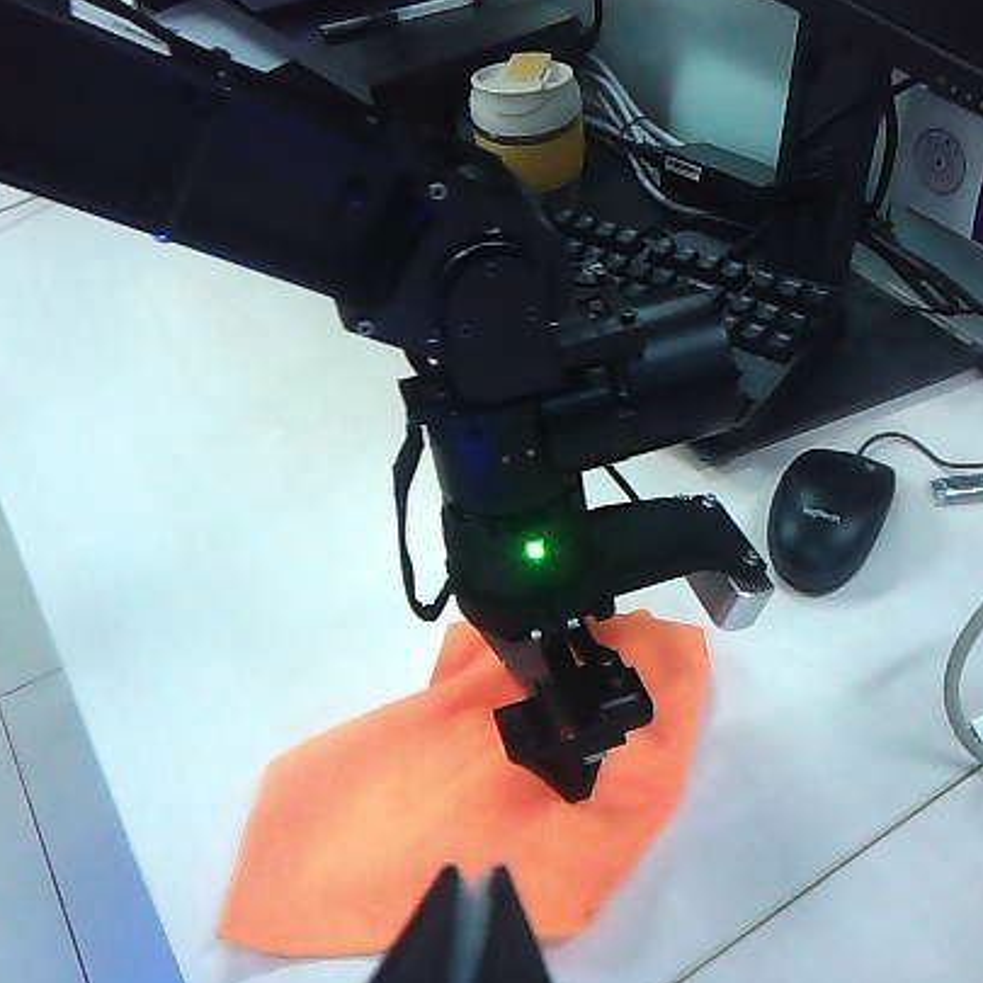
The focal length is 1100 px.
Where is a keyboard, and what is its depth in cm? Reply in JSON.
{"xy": [780, 319], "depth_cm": 69.9}
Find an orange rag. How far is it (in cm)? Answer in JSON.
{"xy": [401, 792], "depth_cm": 50.5}
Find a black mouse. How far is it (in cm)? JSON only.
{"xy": [833, 496], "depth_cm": 60.7}
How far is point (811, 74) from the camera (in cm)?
68.6
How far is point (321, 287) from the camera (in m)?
0.34
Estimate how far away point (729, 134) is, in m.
0.90
